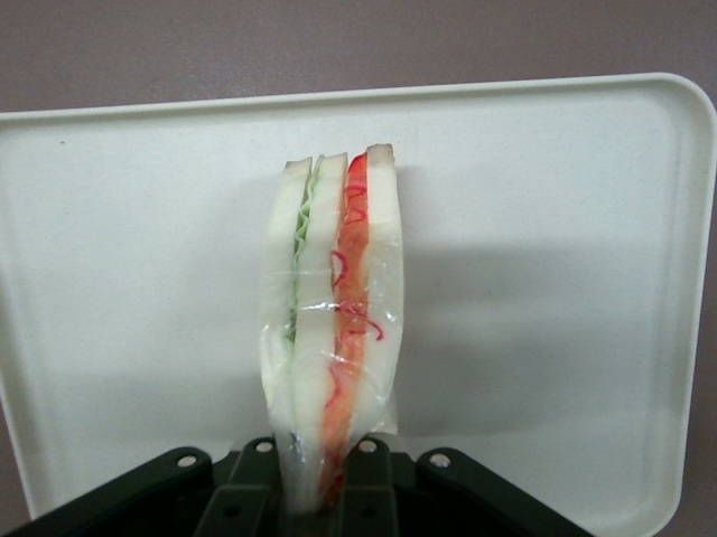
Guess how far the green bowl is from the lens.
No green bowl in this image

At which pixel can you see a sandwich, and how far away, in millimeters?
(x=332, y=348), 130 mm

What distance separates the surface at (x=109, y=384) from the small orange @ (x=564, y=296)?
Can't see any small orange

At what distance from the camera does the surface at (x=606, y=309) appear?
237 mm

